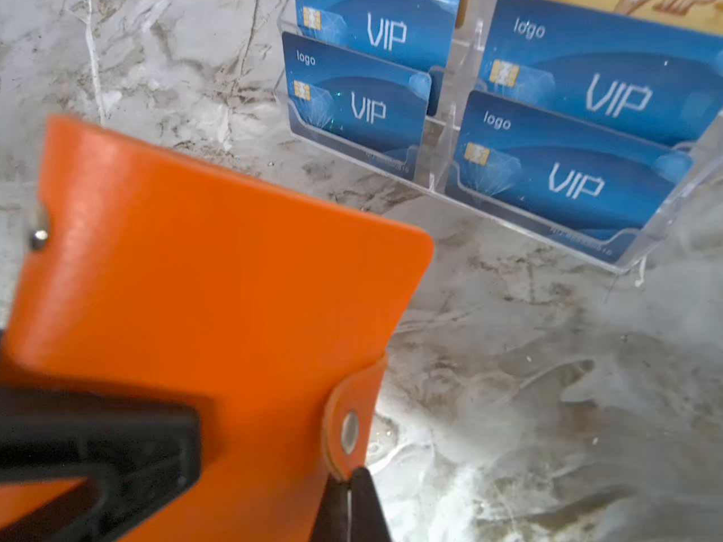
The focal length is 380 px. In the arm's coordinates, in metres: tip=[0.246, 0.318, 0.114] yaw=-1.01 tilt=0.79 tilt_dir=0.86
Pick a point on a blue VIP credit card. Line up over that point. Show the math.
Blue VIP credit card: pixel (645, 78)
Spot straight below the gripper: (404, 442)
Error right in the image ≈ 0.102 m
Error up in the image ≈ 0.124 m
Image right, in the arm's axes = (cos(yaw), sin(yaw)) = (cos(-1.01), sin(-1.01)) = (0.532, -0.847)
Image up, in the arm's axes = (-sin(yaw), cos(yaw)) = (0.847, 0.532)
Move = error right · image right + error up · image up = 0.102 · (0.532, -0.847) + 0.124 · (0.847, 0.532) = (0.159, -0.020) m
Goal = tip + move = (0.246, 0.318) + (0.159, -0.020) = (0.405, 0.298) m
Distance to move = √(0.159² + (-0.020)²) = 0.160 m
Already lined up (within 0.02 m)? 0.160 ≥ 0.02, so no
